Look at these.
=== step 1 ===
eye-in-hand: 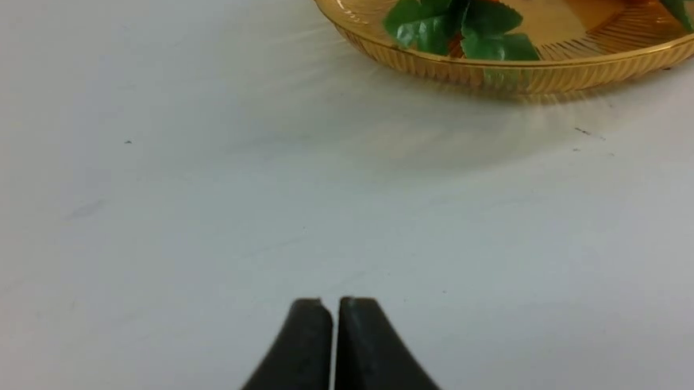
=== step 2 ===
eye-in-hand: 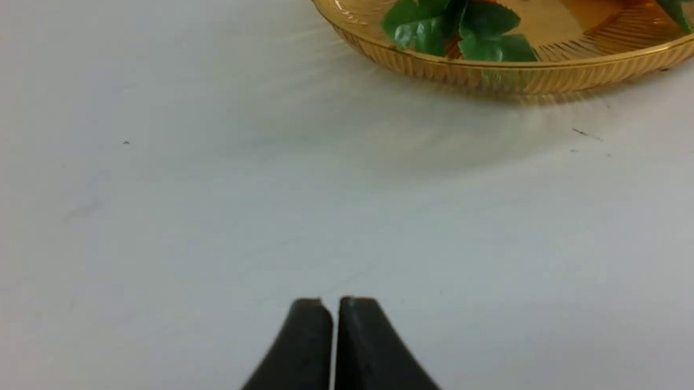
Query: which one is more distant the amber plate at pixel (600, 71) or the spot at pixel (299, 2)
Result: the spot at pixel (299, 2)
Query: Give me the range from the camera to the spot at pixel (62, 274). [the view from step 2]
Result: approx. 12.0 inches
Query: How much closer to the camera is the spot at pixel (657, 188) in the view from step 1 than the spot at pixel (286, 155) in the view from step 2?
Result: 1.8 inches
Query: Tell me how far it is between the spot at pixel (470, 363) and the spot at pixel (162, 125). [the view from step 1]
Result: approx. 8.2 inches
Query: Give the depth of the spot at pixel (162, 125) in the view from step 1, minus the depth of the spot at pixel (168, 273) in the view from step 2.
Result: 3.0 inches
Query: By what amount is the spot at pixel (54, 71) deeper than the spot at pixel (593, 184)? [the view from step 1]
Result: approx. 4.9 inches
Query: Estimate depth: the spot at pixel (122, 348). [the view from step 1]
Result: approx. 10.8 inches
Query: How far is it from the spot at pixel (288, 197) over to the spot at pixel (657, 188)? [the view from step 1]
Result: approx. 6.1 inches
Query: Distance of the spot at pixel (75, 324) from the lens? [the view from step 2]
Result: approx. 11.2 inches
